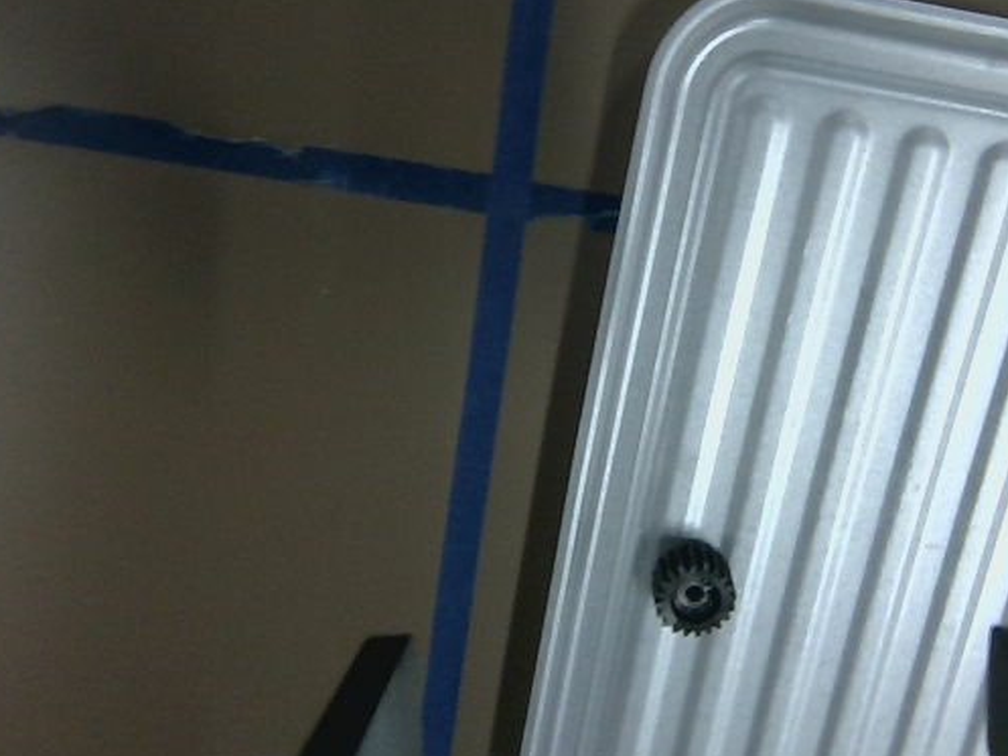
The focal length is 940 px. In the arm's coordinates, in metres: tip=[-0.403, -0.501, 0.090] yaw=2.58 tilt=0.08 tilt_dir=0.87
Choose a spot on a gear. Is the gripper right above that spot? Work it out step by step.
Gear: pixel (692, 576)
Spot straight below the gripper: (677, 477)
Gap right in the image ≈ 0.002 m
Gap up in the image ≈ -0.022 m
Image right, in the arm's axes = (cos(yaw), sin(yaw)) = (cos(2.58), sin(2.58)) = (-0.846, 0.533)
Image up, in the arm's axes = (-sin(yaw), cos(yaw)) = (-0.533, -0.846)
Move = gap right × image right + gap up × image up = 0.002 × (-0.846, 0.533) + (-0.022) × (-0.533, -0.846) = (0.010, 0.020) m
Goal = tip + move = (-0.403, -0.501) + (0.010, 0.020) = (-0.393, -0.481) m
Distance to move = √(0.010² + 0.020²) = 0.022 m
Lined up (within 0.02 m)? 0.022 ≥ 0.02, so no
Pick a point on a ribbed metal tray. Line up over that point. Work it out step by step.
Ribbed metal tray: pixel (931, 345)
Spot straight below the gripper: (677, 477)
Gap right in the image ≈ 0.064 m
Gap up in the image ≈ 0.035 m
Image right, in the arm's axes = (cos(yaw), sin(yaw)) = (cos(2.58), sin(2.58)) = (-0.846, 0.533)
Image up, in the arm's axes = (-sin(yaw), cos(yaw)) = (-0.533, -0.846)
Move = gap right × image right + gap up × image up = 0.064 × (-0.846, 0.533) + 0.035 × (-0.533, -0.846) = (-0.073, 0.005) m
Goal = tip + move = (-0.403, -0.501) + (-0.073, 0.005) = (-0.476, -0.496) m
Distance to move = √((-0.073)² + 0.005²) = 0.073 m
Already lined up (within 0.02 m)? 0.073 ≥ 0.02, so no
